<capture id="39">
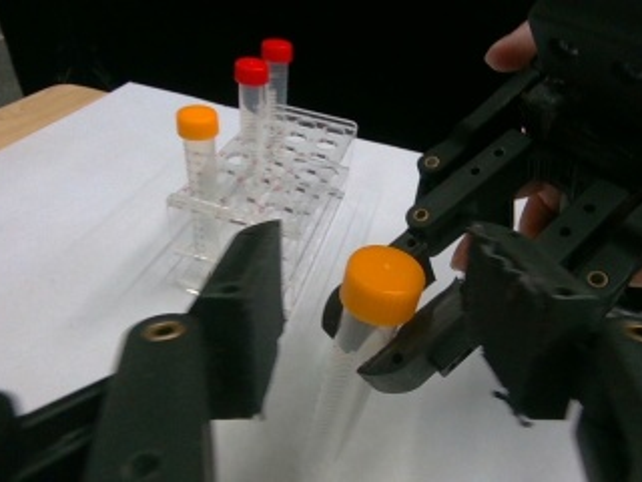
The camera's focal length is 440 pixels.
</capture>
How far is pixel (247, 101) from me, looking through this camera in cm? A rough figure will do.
Maybe 29 cm.

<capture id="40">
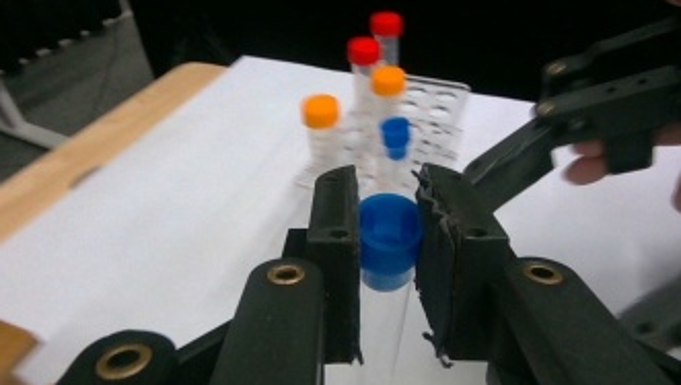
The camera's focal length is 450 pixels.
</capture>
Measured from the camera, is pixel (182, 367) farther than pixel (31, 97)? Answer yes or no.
no

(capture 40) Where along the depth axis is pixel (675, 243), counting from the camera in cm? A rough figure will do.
Looks like 32 cm.

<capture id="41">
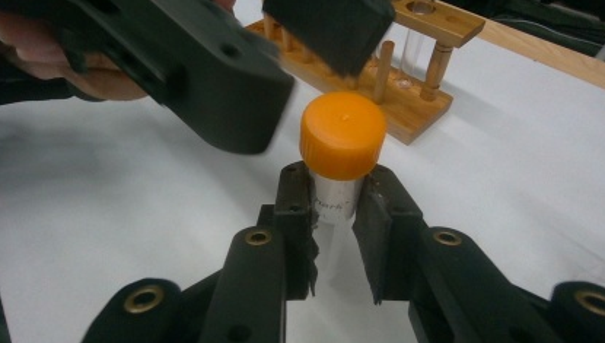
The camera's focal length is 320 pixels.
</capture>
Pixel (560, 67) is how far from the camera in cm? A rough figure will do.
Estimated at 37 cm.

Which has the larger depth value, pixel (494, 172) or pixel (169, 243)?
It would be pixel (494, 172).

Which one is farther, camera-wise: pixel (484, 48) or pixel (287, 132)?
pixel (484, 48)

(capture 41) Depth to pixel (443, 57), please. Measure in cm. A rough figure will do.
The depth is 25 cm.

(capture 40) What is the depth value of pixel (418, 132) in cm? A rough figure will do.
Its depth is about 32 cm.

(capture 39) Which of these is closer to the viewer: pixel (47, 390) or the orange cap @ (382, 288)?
the orange cap @ (382, 288)

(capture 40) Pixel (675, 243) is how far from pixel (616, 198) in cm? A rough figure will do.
About 5 cm.

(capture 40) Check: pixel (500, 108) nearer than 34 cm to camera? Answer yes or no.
no

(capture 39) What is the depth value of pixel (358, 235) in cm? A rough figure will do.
I'd say 36 cm.

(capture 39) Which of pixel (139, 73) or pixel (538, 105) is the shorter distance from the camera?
Pixel (538, 105).

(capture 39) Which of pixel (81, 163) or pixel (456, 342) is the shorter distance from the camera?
Pixel (456, 342), it seems.

